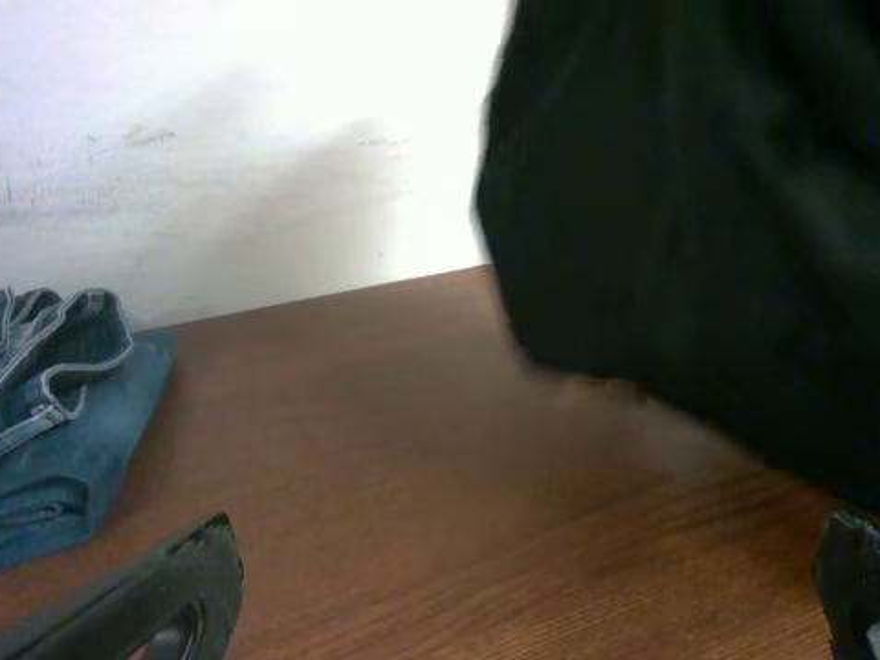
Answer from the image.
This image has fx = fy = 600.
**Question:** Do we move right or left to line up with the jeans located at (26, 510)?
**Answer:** The jeans located at (26, 510)? left.

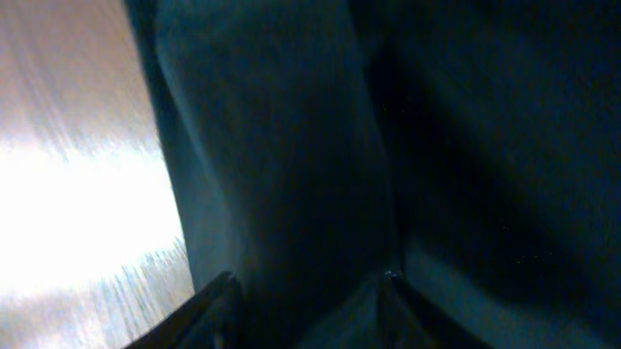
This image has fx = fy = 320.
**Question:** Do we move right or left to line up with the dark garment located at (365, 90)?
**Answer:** The dark garment located at (365, 90)? right.

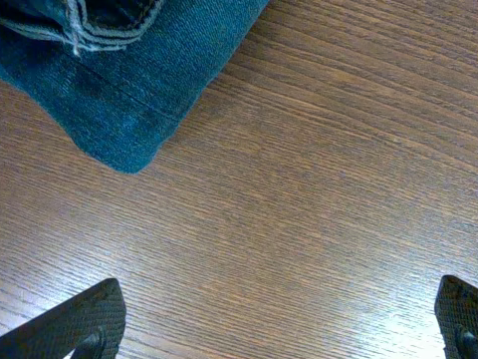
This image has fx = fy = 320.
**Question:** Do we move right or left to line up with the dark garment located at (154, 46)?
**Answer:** The dark garment located at (154, 46)? left.

